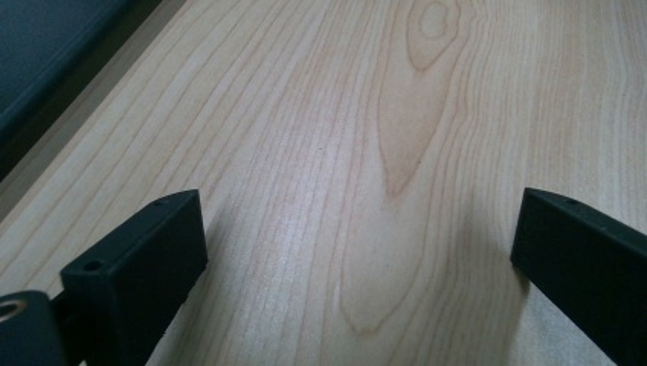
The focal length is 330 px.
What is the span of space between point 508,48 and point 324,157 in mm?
85

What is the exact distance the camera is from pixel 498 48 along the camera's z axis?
124 millimetres

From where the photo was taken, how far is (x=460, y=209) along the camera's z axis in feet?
0.304

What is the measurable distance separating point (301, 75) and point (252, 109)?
22 mm

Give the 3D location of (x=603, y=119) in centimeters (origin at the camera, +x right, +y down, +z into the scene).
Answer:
(9.1, -2.1, 10.7)

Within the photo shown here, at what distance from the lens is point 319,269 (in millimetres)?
84

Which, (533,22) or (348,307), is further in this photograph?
(533,22)

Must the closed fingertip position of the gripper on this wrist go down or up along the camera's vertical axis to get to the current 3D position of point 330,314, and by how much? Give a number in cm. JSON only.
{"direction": "down", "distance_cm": 2.4}

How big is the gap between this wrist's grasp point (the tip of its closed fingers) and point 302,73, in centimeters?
4.9

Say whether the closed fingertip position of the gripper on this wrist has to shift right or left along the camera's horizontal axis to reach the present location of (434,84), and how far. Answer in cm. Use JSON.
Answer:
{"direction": "right", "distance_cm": 2.9}

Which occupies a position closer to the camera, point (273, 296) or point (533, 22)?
point (273, 296)

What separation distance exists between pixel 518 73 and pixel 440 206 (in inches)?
2.50

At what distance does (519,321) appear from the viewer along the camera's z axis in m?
0.074

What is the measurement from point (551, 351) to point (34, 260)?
0.406 ft

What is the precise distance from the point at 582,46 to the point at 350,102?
9.3 cm

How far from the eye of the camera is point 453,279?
8.3cm

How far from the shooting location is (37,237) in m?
0.087

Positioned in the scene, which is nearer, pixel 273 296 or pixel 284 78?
pixel 273 296

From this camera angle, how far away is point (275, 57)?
12.0 centimetres

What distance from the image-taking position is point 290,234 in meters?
0.088

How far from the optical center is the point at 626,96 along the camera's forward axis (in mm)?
112

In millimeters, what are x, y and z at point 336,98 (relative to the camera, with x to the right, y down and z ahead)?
(4, -29, 111)

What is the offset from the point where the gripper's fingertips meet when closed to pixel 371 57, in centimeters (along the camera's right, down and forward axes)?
(0.8, -5.4, 0.7)

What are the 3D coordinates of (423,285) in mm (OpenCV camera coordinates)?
(25, 26, 83)

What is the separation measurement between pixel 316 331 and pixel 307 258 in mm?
18
